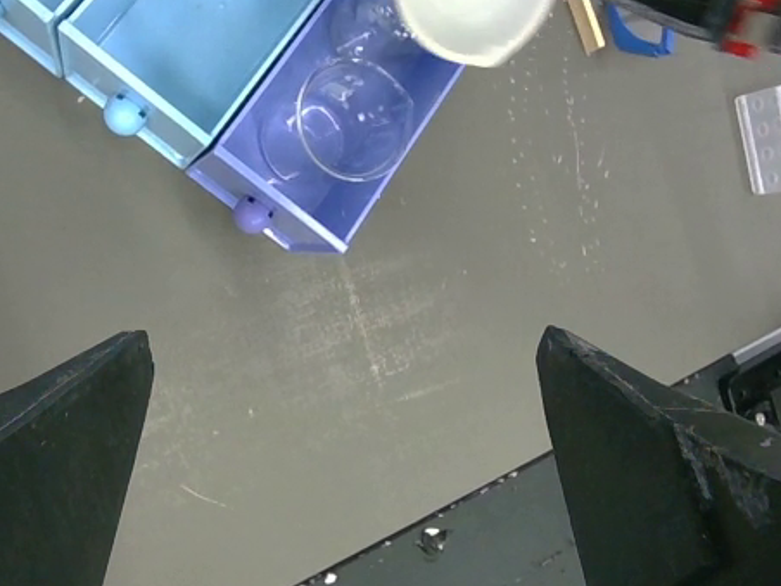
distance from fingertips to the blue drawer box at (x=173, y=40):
258 millimeters.
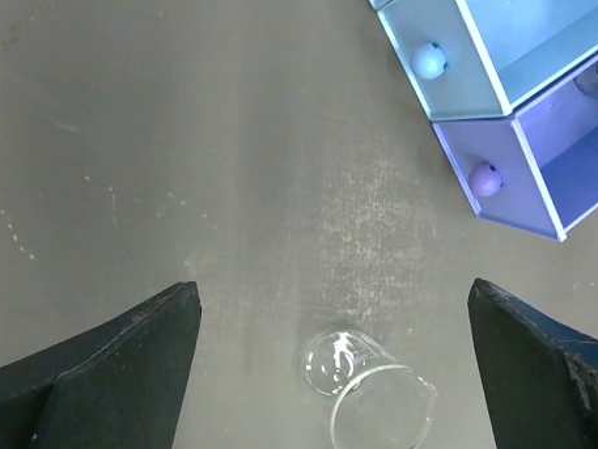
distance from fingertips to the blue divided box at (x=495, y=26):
246 millimeters.
